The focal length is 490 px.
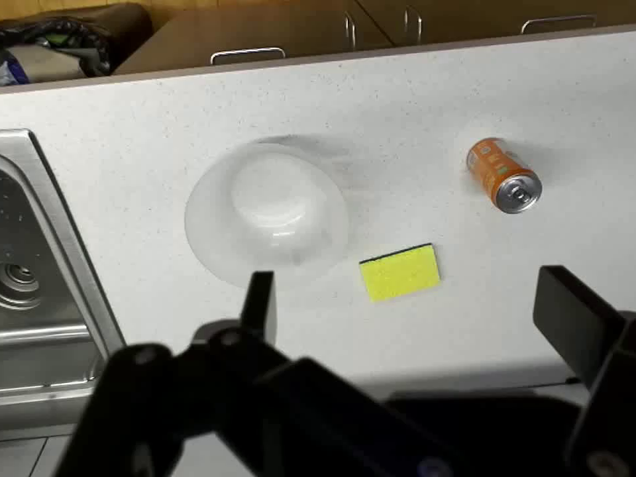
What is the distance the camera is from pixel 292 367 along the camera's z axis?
9.8 centimetres

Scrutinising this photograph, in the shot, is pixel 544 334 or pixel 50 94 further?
pixel 50 94

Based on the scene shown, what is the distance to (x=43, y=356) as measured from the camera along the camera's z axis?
0.900 m

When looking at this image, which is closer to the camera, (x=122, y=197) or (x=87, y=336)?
(x=122, y=197)

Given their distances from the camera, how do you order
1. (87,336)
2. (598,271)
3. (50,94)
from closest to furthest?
(50,94) → (598,271) → (87,336)

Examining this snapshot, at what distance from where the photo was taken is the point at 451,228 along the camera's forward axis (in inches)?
27.75

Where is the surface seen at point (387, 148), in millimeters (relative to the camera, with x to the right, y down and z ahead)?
(90, -117, 631)

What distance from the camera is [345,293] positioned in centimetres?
75.7

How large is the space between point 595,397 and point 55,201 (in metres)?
0.683

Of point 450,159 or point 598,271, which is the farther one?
point 598,271

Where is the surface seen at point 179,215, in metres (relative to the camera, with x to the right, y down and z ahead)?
(-0.189, -0.031, 0.662)

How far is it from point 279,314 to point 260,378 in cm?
68.4

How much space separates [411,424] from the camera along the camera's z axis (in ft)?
0.260

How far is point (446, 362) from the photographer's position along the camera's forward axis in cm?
85.6

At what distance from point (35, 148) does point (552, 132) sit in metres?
0.655

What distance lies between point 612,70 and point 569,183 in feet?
0.499

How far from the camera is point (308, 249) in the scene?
2.161ft

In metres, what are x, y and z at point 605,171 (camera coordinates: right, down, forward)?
(0.396, -0.092, 0.673)

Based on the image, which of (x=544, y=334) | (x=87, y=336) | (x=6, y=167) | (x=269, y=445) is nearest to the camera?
(x=269, y=445)

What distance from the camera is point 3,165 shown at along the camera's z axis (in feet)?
1.999

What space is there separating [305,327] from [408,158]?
32.4 cm

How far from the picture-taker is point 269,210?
0.669 m

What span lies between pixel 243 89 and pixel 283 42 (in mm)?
393
